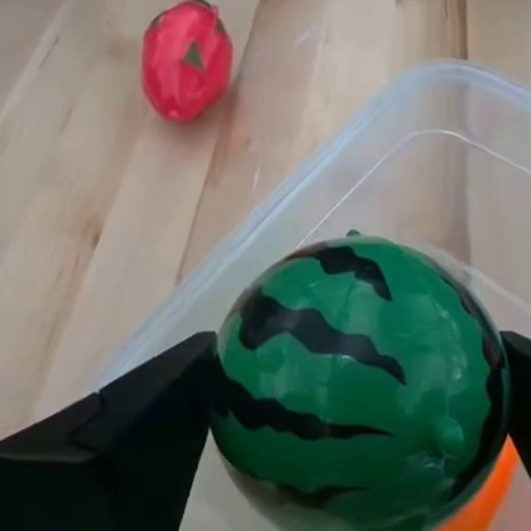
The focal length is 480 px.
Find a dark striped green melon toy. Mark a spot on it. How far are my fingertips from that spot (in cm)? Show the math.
Where the fingertips would meet: pixel (363, 351), depth ≈ 10.9 cm
Dark striped green melon toy: pixel (360, 407), depth ≈ 8.0 cm
Forward = object depth - fingertip depth = 8.0 - 10.9 = -2.9 cm
Right of the fingertips ≈ -0.3 cm
Down from the fingertips ≈ 0.5 cm
Total distance = sqrt(forward^2 + right^2 + down^2) = sqrt((-2.9)^2 + (-0.3)^2 + 0.5^2) = 3.0 cm
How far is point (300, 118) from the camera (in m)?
0.272
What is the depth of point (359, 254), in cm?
9.4
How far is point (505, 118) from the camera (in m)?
0.165
